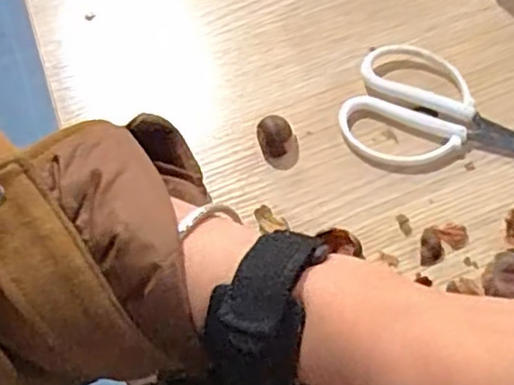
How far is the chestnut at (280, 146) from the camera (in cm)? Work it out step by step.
Edges: (278, 115), (278, 169)
Physical span ≈ 3.1 cm
Span in pixels = 169 - 115 = 54 px
Focal length ≈ 640 px
Depth = focal length * physical span / span in pixels = 640 * 3.1 / 54 = 36.7 cm
